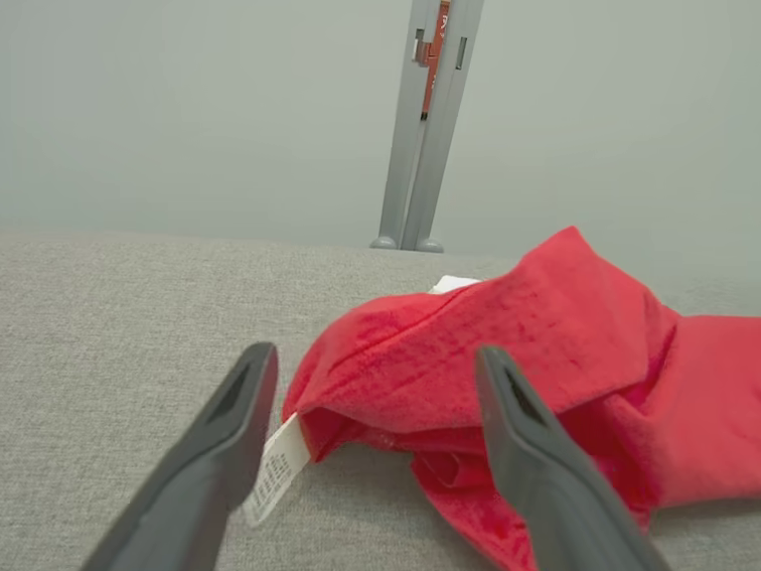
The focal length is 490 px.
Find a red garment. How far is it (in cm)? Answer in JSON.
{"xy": [715, 407], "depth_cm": 18.2}
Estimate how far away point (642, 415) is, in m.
0.155
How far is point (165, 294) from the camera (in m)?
0.289
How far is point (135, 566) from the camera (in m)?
0.060
